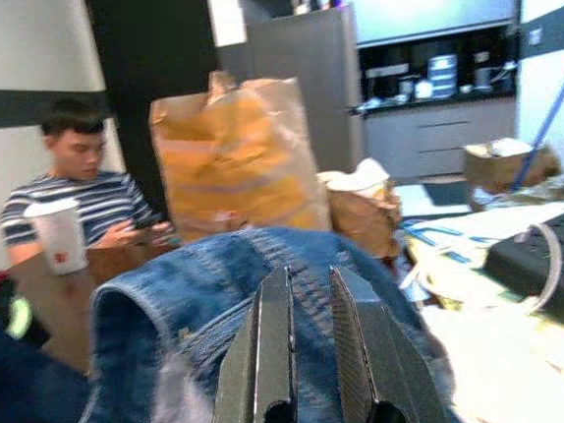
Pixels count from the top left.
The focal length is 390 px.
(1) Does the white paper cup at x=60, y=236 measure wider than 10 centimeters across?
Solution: no
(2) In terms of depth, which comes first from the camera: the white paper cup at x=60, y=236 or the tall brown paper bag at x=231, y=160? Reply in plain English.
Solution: Looking at the white paper cup at x=60, y=236 and the tall brown paper bag at x=231, y=160, the camera sits closer to the tall brown paper bag.
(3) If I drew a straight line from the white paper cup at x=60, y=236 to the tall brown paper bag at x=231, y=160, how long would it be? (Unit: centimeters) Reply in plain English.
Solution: Measured point to point, the white paper cup at x=60, y=236 and the tall brown paper bag at x=231, y=160 are 44.7 centimeters apart.
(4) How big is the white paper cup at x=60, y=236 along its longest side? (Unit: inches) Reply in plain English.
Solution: The longest measurement of the white paper cup at x=60, y=236 is around 5.0 inches.
